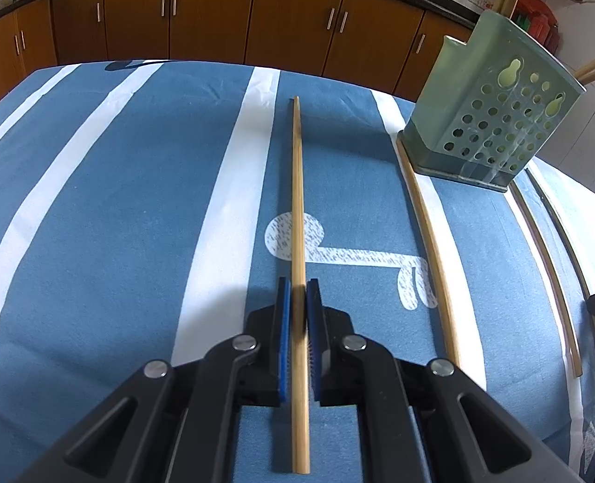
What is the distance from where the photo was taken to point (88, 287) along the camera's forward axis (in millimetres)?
108

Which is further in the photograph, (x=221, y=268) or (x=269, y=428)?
(x=221, y=268)

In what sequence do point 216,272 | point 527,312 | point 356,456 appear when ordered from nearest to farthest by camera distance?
point 356,456
point 216,272
point 527,312

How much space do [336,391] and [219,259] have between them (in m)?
0.087

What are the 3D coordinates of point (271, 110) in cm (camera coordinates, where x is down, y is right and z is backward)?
(-10.8, -2.1, -21.7)

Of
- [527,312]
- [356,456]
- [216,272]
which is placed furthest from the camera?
[527,312]

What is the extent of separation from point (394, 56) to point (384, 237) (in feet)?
4.284

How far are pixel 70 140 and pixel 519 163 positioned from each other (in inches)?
15.24

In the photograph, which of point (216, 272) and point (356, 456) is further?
point (216, 272)

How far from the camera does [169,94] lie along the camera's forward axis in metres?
0.207

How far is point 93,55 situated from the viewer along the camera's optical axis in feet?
3.132

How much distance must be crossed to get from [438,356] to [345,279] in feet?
0.213

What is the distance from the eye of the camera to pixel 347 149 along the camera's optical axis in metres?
0.206

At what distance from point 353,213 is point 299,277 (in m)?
0.061

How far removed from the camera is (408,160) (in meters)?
0.212

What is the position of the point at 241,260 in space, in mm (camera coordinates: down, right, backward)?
(10, -27, -136)

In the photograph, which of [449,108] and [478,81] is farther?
[449,108]

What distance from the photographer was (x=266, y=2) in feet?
2.853

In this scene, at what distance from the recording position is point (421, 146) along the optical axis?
202 mm

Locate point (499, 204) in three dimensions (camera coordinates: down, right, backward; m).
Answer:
(-0.030, 0.188, -0.216)

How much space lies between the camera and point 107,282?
0.113 meters

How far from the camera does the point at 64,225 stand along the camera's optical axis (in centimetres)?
12.1

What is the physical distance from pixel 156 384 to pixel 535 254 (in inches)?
11.13
